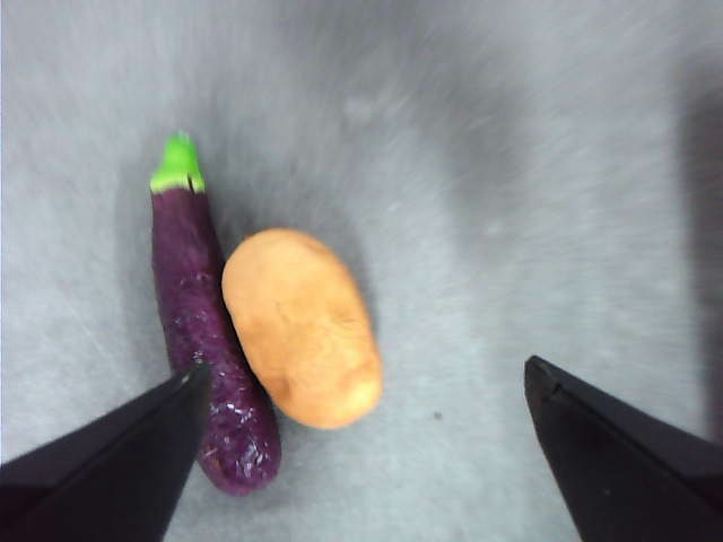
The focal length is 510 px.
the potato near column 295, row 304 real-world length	9.5cm
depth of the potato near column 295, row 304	22.1cm
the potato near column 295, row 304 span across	5.7cm
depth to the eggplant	23.0cm
